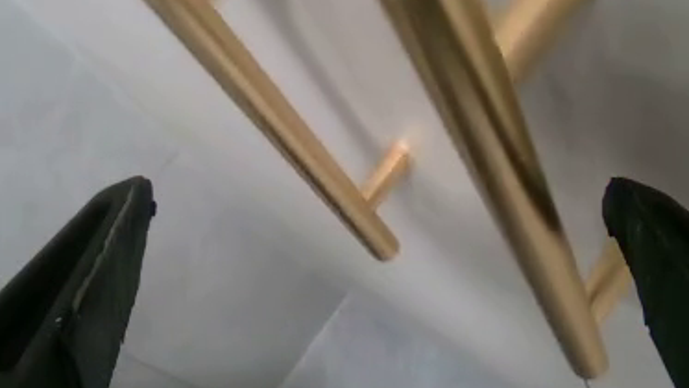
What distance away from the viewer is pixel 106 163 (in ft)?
1.909

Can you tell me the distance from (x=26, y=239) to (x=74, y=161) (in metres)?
0.086

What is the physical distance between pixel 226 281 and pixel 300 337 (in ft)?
0.599

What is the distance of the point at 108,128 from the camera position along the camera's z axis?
57.0 cm

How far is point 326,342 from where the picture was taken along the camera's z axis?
889mm

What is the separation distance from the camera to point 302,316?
84.9cm

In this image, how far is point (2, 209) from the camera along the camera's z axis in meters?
0.538

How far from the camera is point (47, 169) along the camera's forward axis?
0.549 meters

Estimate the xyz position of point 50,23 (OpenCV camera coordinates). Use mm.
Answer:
(-244, -142, 495)

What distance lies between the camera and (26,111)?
51.9 cm

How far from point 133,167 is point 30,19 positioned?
0.539 feet

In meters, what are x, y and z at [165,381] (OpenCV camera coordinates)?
(-0.223, 0.232, 0.735)

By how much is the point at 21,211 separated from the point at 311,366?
1.582 feet

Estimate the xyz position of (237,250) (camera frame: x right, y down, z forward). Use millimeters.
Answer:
(-131, 68, 727)

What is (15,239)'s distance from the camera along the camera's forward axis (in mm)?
554

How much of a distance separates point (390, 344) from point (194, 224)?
33.5cm

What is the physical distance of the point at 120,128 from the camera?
0.577m
